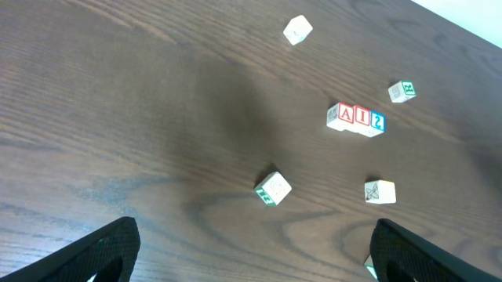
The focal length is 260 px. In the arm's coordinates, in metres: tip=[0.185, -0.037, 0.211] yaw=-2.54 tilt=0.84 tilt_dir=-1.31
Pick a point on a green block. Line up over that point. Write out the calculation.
Green block: at (262, 193)
Going straight down, the gripper lands at: (183, 227)
Error right in the picture ≈ 0.089 m
Error up in the picture ≈ 0.042 m
Picture right, in the arm's axes = (cos(yaw), sin(yaw)) = (cos(-2.54), sin(-2.54)) = (-0.824, -0.566)
Picture up, in the arm's axes = (-sin(yaw), cos(yaw)) = (0.566, -0.824)
Move = error right × picture right + error up × picture up = 0.089 × (-0.824, -0.566) + 0.042 × (0.566, -0.824) = (-0.050, -0.085) m
New position = tip + move = (0.185, -0.037) + (-0.050, -0.085) = (0.135, -0.122) m
Distance to move = √((-0.050)² + (-0.085)²) = 0.099 m
Lined up before moving (within 0.02 m)? 0.099 ≥ 0.02, so no
